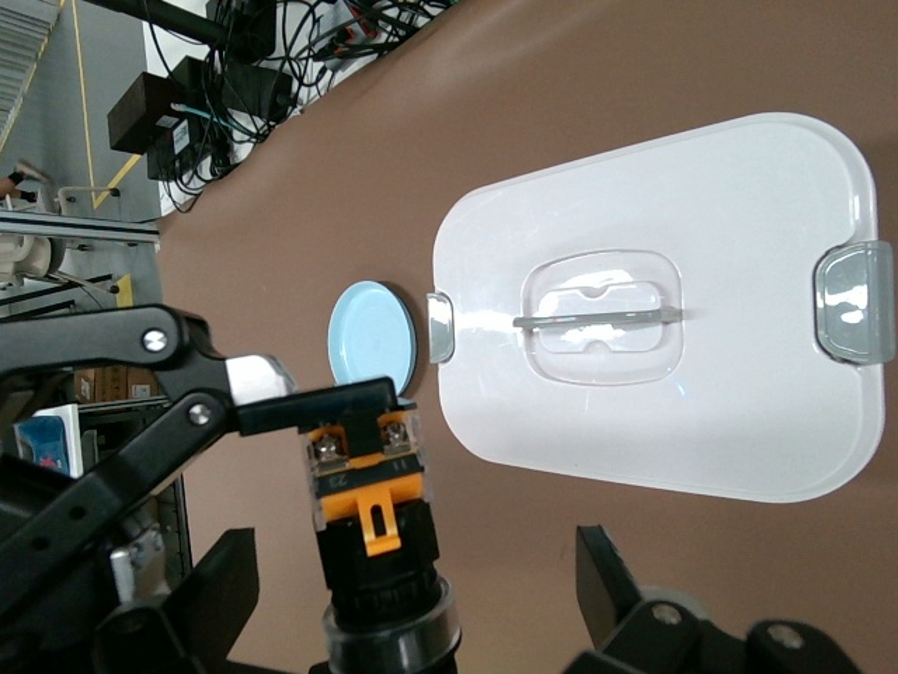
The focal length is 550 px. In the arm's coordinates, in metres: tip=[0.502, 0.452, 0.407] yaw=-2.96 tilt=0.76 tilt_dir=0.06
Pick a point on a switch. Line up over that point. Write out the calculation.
Switch: pixel (369, 521)
Where the gripper would land: (416, 537)
Error right in the image ≈ 0.010 m (as if seen from straight overhead; perspective puts the point's pixel left of the landing spot)
Error up in the image ≈ 0.014 m
Image right, in the arm's axes = (cos(yaw), sin(yaw)) = (cos(-2.96), sin(-2.96)) = (-0.984, -0.181)
Image up, in the arm's axes = (-sin(yaw), cos(yaw)) = (0.181, -0.984)
Move = error right × image right + error up × image up = 0.010 × (-0.984, -0.181) + 0.014 × (0.181, -0.984) = (-0.007, -0.016) m
Target = tip + move = (0.502, 0.452) + (-0.007, -0.016) = (0.495, 0.436) m
Distance to move = √((-0.007)² + (-0.016)²) = 0.017 m
Lined up already (within 0.02 m)? 0.017 < 0.02, so yes
